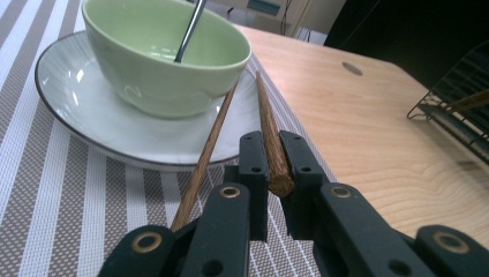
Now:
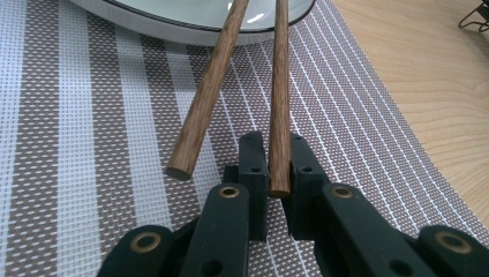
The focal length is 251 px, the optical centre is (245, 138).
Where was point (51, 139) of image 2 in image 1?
[75, 250]
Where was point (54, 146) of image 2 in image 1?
[77, 255]
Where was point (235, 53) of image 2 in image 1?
[212, 167]
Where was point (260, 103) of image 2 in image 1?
hidden
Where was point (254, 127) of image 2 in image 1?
hidden
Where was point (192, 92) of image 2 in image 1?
[177, 203]
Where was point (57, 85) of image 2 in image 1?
[82, 208]
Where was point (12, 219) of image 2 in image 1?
out of view
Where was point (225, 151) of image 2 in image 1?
hidden
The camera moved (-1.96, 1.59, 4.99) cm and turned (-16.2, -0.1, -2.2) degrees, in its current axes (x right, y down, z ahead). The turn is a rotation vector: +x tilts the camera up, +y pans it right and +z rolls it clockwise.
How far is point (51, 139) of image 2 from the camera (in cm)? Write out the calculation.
Match in image 1: (75, 250)
Lens distortion: small
Without the rotation = (75, 250) rotated by (16.2, 0.1, 2.2) degrees = (86, 167)
Shift in x = 86 - 51 = 35 px
Pixels from centre = 86 - 245 = -159 px
Depth = (focal length * move right - pixels from centre * move ahead) / shift = (251 * (-1.96) - (-159) * 4.99) / 35 = (-491.96 - (-793.41)) / 35 = 301.45 / 35 = 8.6 cm
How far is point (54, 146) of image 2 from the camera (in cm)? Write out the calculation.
Match in image 1: (77, 255)
Lens distortion: small
Without the rotation = (77, 255) rotated by (16.2, 0.1, 2.2) degrees = (88, 171)
Shift in x = 88 - 54 = 34 px
Pixels from centre = 88 - 245 = -157 px
Depth = (focal length * move right - pixels from centre * move ahead) / shift = (251 * (-1.96) - (-157) * 4.99) / 34 = (-491.96 - (-783.43)) / 34 = 291.47 / 34 = 8.6 cm
